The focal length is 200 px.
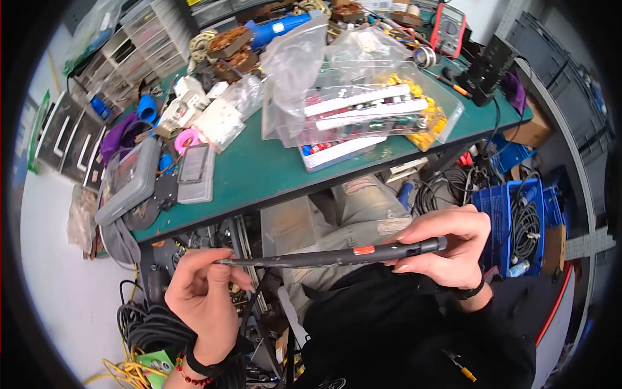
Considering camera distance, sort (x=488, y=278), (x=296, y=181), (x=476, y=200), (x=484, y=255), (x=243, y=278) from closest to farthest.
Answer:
(x=243, y=278), (x=296, y=181), (x=488, y=278), (x=484, y=255), (x=476, y=200)

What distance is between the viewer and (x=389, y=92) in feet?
0.752

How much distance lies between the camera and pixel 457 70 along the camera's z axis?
36.4cm

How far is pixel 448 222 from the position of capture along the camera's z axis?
12.3 centimetres

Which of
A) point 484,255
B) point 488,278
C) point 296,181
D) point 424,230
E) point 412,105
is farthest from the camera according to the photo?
point 484,255

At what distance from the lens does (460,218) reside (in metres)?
0.123

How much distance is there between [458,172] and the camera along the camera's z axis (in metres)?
0.998

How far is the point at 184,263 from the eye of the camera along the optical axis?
0.436ft

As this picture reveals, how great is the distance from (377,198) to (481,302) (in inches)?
14.33

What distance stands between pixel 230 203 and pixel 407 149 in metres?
0.297

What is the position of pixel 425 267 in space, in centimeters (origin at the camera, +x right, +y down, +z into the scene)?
(8.6, 6.2, 13.3)

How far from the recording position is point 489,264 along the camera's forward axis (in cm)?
74.0

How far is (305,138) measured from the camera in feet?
0.794

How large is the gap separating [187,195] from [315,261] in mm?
247

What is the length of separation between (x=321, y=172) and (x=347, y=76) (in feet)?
0.615

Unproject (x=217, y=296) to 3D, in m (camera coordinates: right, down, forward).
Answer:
(-0.090, 0.096, 0.146)

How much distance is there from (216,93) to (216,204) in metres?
0.237

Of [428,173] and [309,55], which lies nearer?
[309,55]

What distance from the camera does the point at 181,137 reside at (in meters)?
0.307

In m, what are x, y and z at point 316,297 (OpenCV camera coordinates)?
(-0.002, 0.229, 0.385)

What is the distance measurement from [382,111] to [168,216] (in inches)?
14.85

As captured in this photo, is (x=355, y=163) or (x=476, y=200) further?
(x=476, y=200)

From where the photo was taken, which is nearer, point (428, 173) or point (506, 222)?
point (506, 222)
